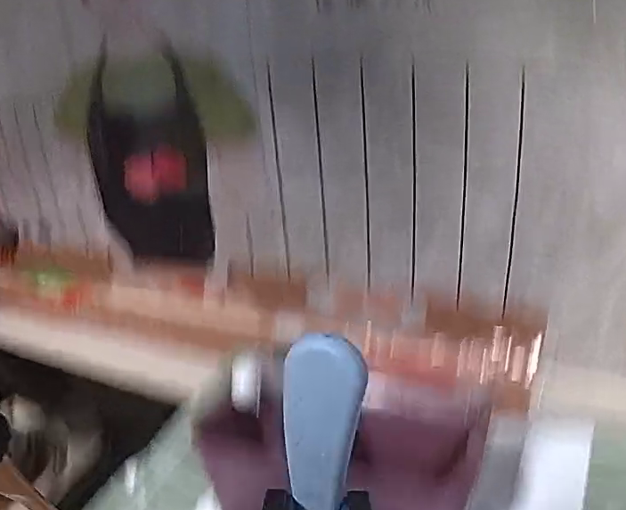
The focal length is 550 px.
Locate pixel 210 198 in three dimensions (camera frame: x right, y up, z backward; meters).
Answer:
(-0.100, 0.057, -0.534)

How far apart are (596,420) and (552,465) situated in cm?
6.4

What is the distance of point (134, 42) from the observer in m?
0.49

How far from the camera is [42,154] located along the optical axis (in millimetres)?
613

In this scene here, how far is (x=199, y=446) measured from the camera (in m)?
0.35

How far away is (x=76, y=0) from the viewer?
0.49m

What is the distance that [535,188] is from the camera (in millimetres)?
393

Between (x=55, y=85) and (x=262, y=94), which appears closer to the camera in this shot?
(x=262, y=94)

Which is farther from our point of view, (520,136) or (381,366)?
(381,366)

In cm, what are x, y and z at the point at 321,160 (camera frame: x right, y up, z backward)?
(0.7, 8.1, -46.5)

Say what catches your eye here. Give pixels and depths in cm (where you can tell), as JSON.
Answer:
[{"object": "purple utensil holder", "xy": [408, 464]}, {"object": "light blue spoon", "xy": [323, 423], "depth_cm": 9.7}]

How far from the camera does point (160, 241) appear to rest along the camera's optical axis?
1.934 feet

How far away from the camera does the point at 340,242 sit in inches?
19.36

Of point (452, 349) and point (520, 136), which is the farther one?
point (452, 349)

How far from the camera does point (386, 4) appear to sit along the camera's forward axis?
0.38 m

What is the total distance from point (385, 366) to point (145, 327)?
1.004ft

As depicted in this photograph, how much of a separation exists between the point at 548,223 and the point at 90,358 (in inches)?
21.03

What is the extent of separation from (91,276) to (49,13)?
33.8 centimetres
